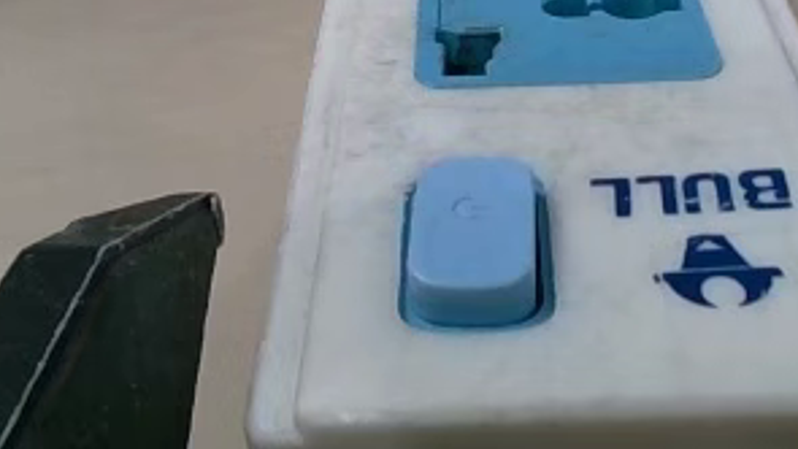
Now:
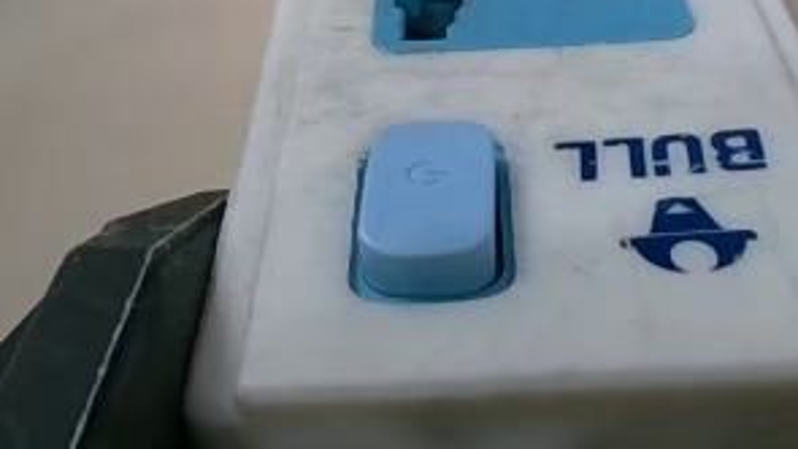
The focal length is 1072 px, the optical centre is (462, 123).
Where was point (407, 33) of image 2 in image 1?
moved
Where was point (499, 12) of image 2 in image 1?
moved
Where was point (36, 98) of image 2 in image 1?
out of view
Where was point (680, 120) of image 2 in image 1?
moved
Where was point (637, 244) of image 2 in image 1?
moved
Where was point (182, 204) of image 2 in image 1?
on the gripper
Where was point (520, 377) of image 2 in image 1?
moved
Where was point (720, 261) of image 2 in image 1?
moved
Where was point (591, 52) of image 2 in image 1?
moved
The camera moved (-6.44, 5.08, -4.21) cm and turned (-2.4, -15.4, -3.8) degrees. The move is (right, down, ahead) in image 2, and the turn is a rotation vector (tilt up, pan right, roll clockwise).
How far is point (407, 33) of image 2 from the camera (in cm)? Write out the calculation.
Same point in image 1: it moved, so can't triangulate
Depth ≈ 11.1 cm
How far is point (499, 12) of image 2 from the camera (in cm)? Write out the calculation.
Same point in image 1: it moved, so can't triangulate
Depth ≈ 10.9 cm
